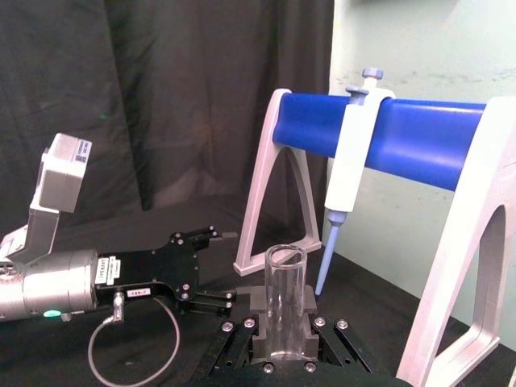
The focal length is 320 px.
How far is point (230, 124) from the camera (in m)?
0.764
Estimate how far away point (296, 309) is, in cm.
13.4
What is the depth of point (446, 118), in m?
0.255
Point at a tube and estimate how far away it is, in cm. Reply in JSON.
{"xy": [285, 282], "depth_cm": 13.1}
